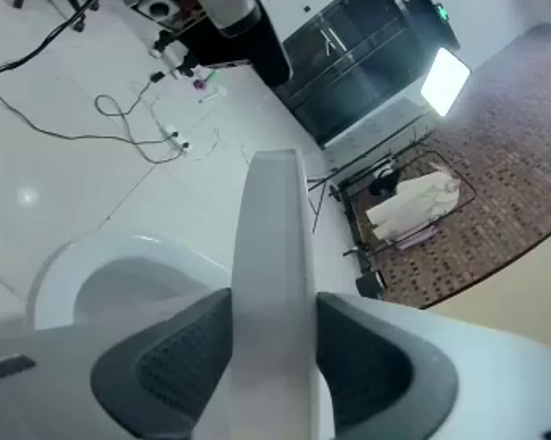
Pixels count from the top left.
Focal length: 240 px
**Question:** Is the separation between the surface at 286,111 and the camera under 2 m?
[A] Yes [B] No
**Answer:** [B]

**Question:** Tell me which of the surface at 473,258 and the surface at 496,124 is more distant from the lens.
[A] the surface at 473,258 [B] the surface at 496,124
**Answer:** [B]

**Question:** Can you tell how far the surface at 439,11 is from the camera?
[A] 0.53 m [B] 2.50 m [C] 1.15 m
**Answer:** [B]

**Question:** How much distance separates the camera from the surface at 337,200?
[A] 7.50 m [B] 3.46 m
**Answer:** [B]

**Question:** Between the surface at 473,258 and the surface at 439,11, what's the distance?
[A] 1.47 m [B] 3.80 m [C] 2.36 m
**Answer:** [B]

